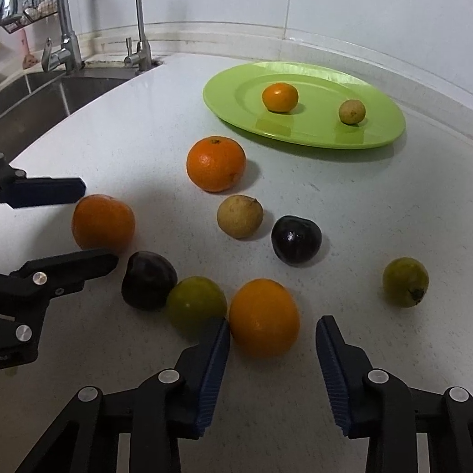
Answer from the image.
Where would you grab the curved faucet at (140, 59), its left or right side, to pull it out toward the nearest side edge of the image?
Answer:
left
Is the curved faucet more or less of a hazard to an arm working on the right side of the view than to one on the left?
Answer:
less
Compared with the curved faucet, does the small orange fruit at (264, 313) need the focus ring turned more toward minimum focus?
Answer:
yes
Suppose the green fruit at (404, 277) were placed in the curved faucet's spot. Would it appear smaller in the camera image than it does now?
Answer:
yes
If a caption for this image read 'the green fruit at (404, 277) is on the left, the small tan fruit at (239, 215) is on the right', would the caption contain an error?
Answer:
yes
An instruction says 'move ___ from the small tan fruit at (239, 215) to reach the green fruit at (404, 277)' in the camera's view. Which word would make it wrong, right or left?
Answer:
left
